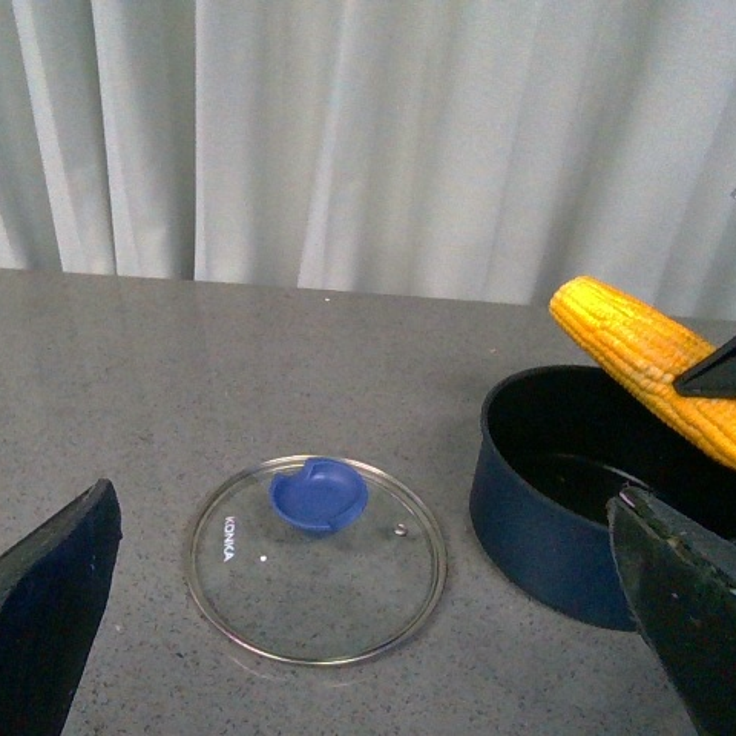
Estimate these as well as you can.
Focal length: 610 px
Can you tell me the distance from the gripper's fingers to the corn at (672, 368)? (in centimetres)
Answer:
The gap is 31.4 centimetres.
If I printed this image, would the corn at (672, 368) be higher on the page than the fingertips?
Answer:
Yes.
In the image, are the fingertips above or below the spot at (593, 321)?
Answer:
In the image, the fingertips are below the spot at (593, 321).
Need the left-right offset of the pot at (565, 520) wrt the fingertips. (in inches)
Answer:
Probably 5.2 inches to the right.
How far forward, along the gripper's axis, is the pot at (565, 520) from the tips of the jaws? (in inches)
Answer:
6.5 inches along the approach axis.
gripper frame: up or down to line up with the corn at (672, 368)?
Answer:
Move the gripper down.
